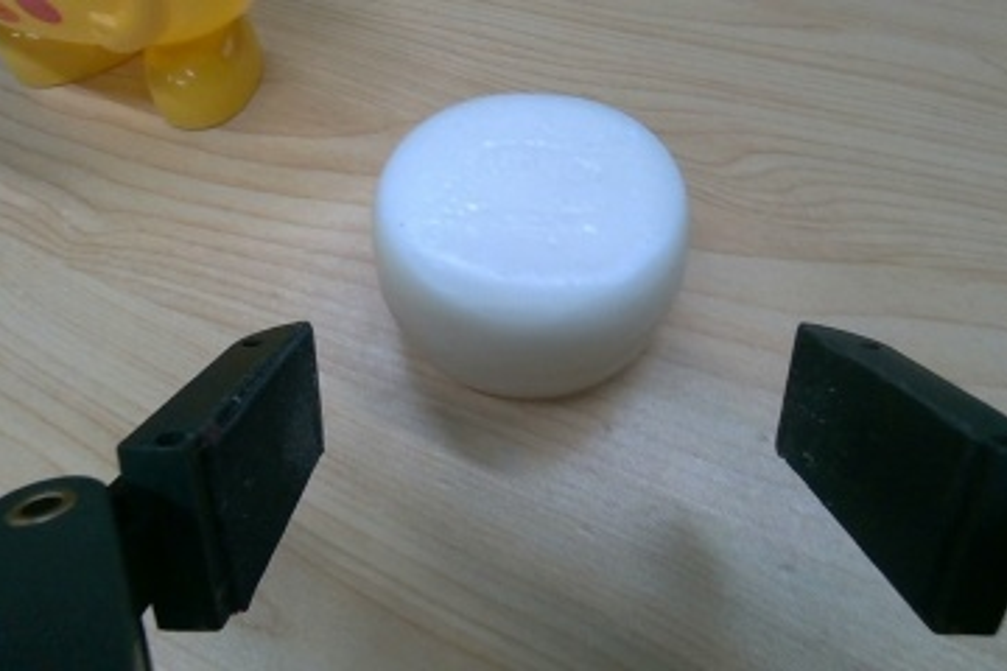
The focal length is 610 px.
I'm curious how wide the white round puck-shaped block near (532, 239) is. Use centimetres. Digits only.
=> 6.0
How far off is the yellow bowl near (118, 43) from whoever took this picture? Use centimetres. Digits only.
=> 15.5
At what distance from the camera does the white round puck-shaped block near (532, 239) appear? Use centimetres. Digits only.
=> 11.3
